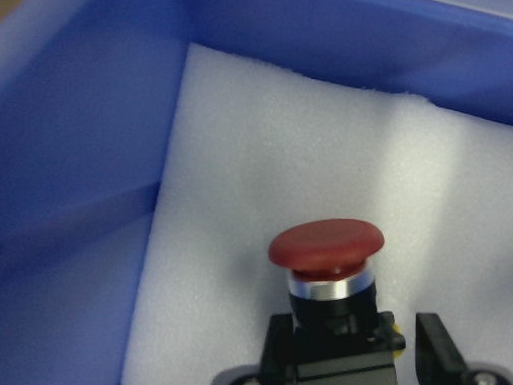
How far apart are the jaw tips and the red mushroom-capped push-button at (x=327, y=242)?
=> 39 mm
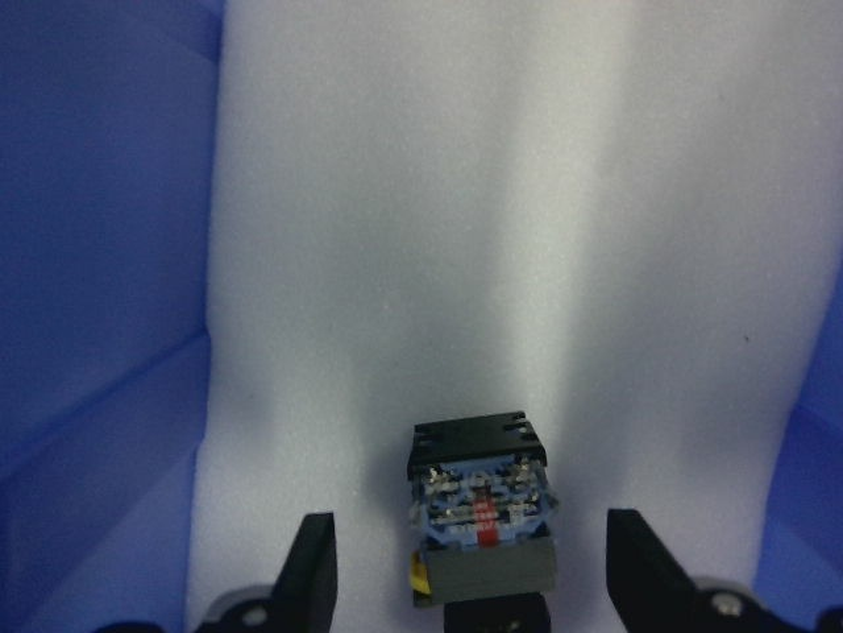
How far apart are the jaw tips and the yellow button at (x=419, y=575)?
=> 17 mm
